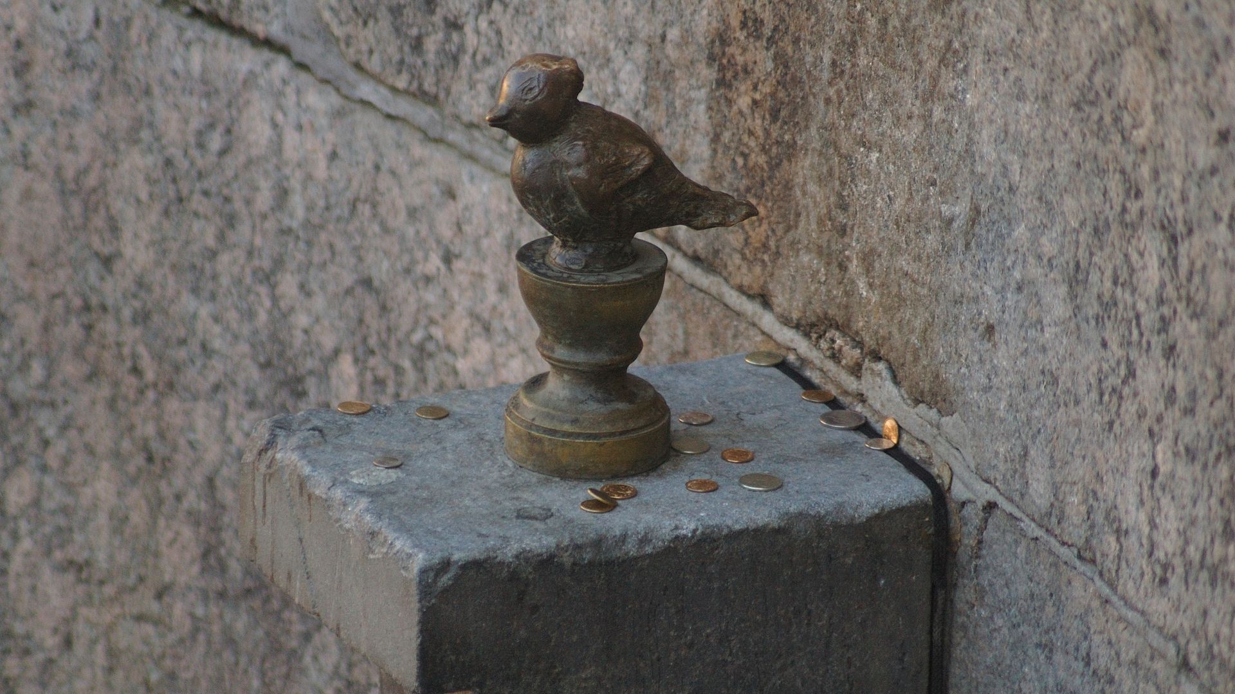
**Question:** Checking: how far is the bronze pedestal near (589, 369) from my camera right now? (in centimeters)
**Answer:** about 113.2cm

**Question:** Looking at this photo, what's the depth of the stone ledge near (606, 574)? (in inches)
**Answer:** about 42.6in

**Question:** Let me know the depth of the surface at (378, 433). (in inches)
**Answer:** about 46.7in

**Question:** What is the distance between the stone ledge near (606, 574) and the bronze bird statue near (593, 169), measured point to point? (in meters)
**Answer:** about 0.201m

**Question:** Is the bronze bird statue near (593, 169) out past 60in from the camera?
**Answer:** nope

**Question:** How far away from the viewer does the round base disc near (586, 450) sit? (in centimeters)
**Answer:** about 113.5cm

